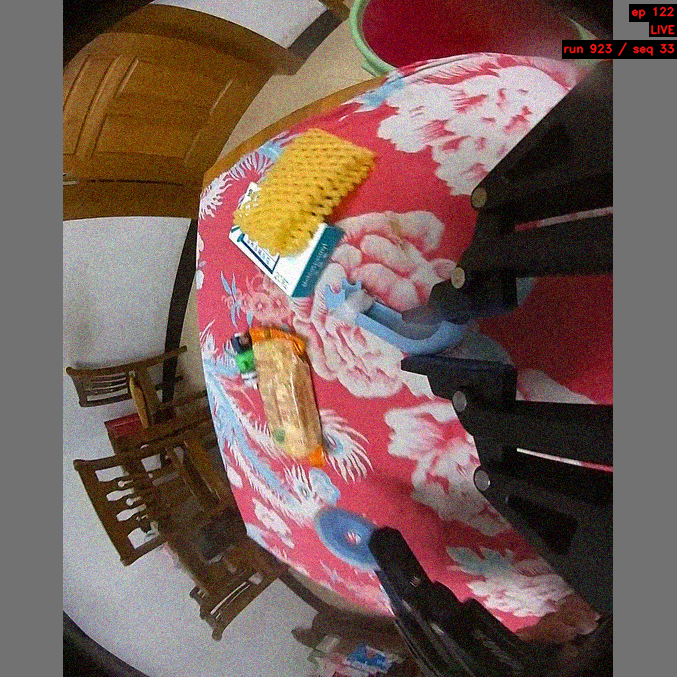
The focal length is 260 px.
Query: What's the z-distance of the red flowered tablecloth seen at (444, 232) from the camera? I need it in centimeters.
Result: 11.6 cm
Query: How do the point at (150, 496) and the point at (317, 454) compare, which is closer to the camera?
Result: The point at (317, 454)
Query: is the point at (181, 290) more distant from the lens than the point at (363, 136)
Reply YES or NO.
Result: YES
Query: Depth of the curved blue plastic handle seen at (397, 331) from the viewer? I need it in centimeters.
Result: 12.2 cm
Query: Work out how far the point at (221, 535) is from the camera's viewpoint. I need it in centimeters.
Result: 106.9 cm
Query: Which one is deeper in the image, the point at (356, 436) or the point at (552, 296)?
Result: The point at (356, 436)
